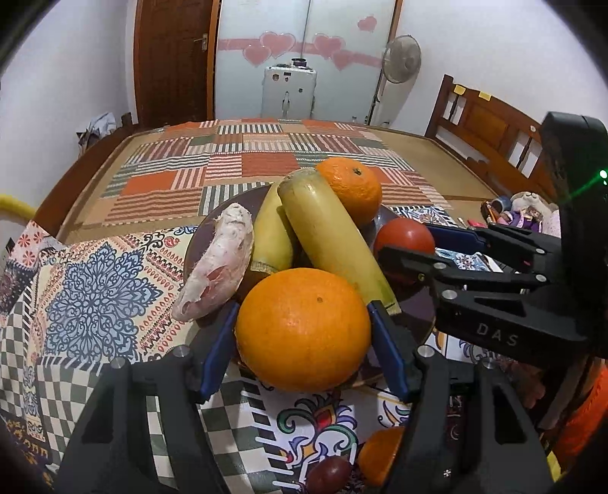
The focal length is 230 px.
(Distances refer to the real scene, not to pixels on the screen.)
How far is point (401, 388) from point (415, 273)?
0.07 metres

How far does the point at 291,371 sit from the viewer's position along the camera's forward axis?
0.08 m

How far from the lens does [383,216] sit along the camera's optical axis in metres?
0.22

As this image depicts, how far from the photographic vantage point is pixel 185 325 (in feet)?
0.46

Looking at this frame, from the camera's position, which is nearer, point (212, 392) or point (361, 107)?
point (212, 392)

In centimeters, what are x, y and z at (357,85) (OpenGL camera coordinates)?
(47.6, 143.5, -169.7)

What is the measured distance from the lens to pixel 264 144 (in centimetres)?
80.6

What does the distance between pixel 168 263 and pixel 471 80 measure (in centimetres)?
169.9

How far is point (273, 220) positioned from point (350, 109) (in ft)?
7.05

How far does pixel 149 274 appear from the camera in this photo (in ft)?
0.54

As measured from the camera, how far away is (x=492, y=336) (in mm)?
66

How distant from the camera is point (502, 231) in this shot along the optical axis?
0.442 ft

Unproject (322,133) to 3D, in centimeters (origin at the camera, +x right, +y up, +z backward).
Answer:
(8.2, 50.4, -97.0)

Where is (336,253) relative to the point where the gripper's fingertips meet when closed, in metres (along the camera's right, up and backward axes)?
(0.018, 0.030, -0.003)

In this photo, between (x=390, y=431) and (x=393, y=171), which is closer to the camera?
(x=390, y=431)

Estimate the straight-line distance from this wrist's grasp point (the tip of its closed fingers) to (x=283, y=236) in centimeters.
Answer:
4.9

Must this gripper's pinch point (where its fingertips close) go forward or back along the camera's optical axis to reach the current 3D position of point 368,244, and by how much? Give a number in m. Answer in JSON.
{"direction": "forward", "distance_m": 0.069}

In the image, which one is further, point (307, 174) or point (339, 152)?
point (339, 152)

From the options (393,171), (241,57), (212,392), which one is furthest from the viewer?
(241,57)

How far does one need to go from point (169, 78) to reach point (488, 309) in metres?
2.72

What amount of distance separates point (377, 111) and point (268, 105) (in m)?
1.01

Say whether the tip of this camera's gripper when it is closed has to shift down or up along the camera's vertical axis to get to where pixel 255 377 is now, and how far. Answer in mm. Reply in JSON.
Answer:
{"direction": "down", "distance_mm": 45}

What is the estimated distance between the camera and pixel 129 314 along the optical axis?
13.5 cm

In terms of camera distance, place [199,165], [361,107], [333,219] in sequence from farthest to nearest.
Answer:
1. [361,107]
2. [199,165]
3. [333,219]

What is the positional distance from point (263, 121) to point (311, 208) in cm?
107.0

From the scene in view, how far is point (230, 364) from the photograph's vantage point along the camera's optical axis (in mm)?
126

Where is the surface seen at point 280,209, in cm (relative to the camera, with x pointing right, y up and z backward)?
(-1.8, 2.6, -16.8)
